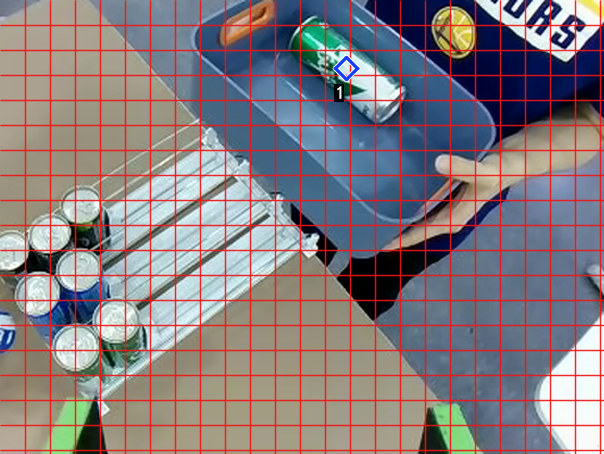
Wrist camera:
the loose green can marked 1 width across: 5.2 cm
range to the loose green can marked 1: 65.7 cm
